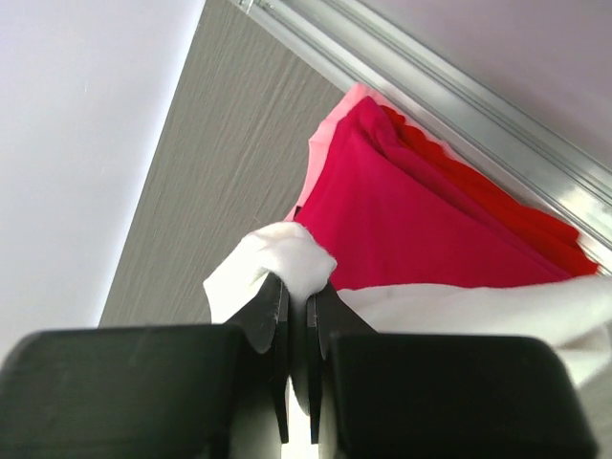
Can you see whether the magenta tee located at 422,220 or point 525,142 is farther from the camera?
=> Point 525,142 sits farther back.
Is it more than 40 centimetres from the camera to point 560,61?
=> no
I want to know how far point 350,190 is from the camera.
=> Around 29.0 centimetres.
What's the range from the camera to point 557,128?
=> Estimated at 29.3 centimetres.
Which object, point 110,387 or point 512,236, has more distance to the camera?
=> Point 512,236, I'd say.
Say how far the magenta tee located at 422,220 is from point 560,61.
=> About 16.3 centimetres apart.
